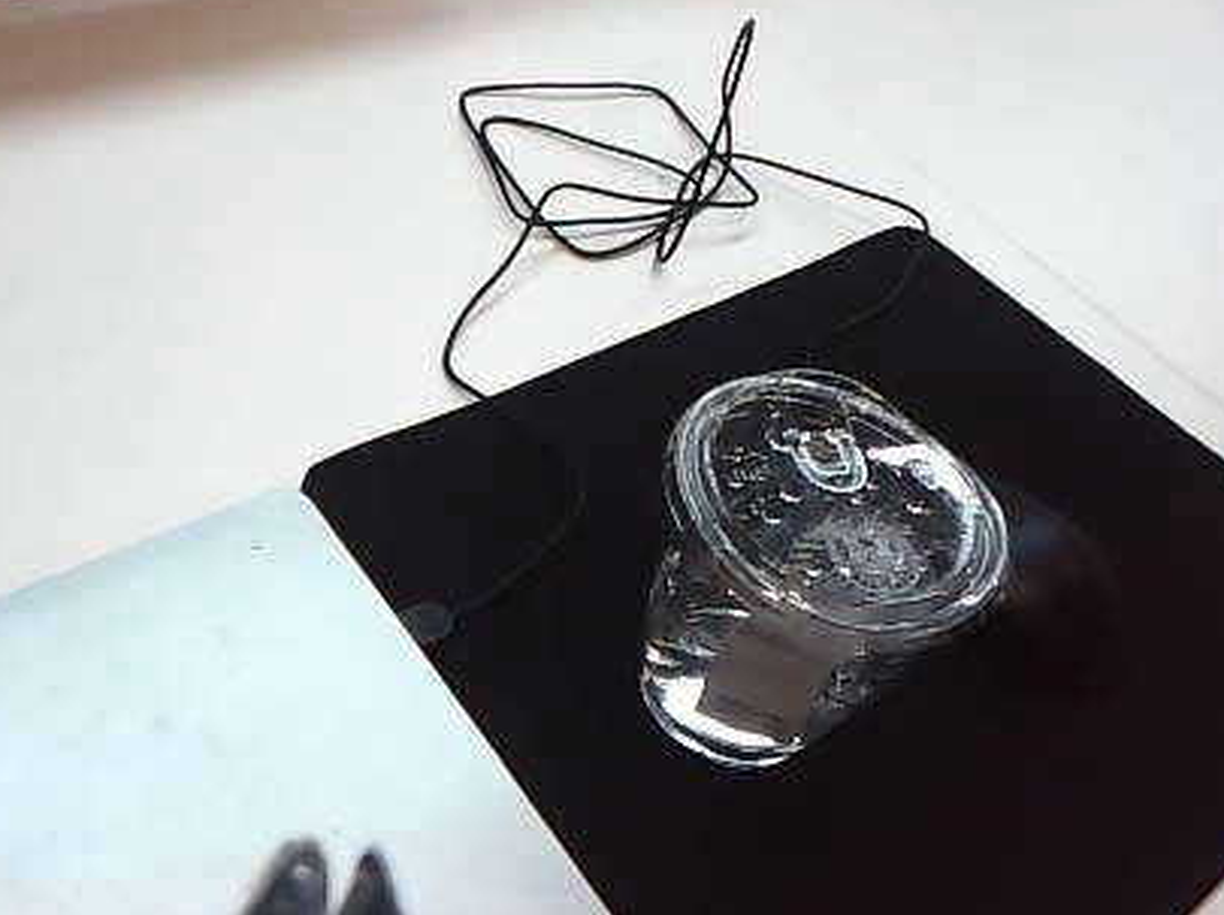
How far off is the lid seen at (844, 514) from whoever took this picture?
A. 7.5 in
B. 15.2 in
B
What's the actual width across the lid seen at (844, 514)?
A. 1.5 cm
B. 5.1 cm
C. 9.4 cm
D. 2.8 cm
C
